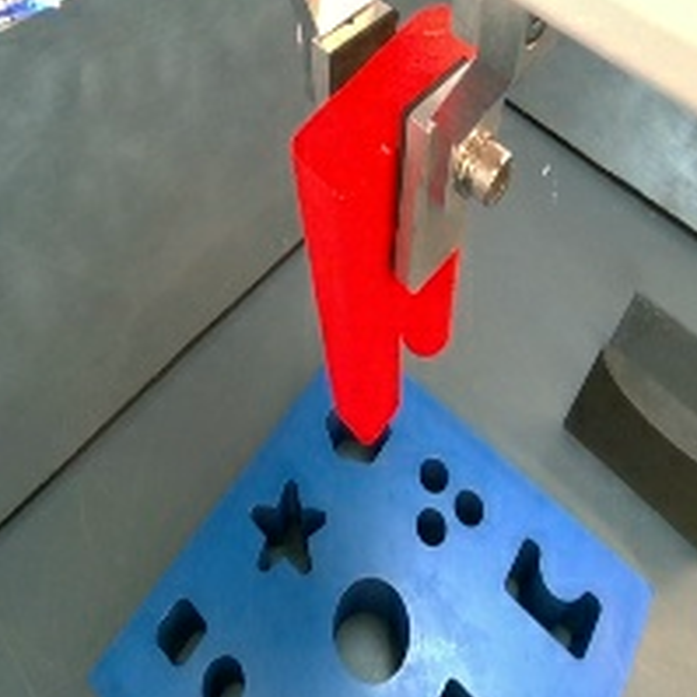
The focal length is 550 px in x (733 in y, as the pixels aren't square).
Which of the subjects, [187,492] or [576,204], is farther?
[576,204]

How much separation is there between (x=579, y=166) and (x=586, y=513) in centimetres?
29.7

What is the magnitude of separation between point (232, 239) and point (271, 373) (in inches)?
3.60

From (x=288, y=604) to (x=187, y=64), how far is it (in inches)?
12.12

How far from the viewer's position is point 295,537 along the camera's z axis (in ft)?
1.21

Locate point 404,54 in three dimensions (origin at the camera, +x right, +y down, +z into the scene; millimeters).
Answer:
(14, -55, 134)

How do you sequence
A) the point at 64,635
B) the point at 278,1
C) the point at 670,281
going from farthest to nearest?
the point at 670,281
the point at 278,1
the point at 64,635

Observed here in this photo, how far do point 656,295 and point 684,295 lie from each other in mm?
26

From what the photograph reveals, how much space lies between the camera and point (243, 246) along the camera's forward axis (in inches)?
18.24

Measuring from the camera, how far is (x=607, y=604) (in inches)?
12.40

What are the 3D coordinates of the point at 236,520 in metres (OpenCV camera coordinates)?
(-0.067, 0.077, 0.331)

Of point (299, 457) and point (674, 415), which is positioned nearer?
point (299, 457)

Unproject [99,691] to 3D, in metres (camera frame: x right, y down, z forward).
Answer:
(-0.129, 0.134, 0.286)

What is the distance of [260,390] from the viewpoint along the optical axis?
16.92 inches

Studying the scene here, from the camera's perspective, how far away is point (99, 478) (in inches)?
15.46

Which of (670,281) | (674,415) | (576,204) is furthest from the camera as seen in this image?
(576,204)

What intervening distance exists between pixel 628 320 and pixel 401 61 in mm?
374

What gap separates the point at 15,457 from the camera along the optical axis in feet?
1.22

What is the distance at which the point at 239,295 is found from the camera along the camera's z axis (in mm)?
465

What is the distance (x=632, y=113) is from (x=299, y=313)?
0.37 metres

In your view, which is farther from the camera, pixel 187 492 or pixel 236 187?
pixel 236 187

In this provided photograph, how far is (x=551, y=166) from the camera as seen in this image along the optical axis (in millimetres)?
564

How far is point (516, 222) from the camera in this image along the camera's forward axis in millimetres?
524
